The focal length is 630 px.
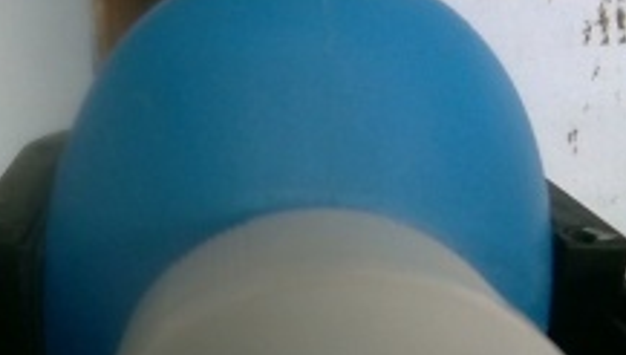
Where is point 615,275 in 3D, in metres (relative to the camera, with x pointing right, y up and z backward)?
(0.037, -0.012, -0.087)

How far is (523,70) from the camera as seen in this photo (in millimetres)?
437

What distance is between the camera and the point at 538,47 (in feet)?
1.428

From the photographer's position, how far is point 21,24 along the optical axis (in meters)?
0.383

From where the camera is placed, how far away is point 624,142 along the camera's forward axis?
46.1 centimetres

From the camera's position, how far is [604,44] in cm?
44.2

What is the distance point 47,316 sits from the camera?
2.92 inches

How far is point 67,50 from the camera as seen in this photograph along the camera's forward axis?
0.391 metres

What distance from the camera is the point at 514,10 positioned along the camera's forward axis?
0.426 metres

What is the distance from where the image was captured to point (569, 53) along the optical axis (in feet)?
1.442
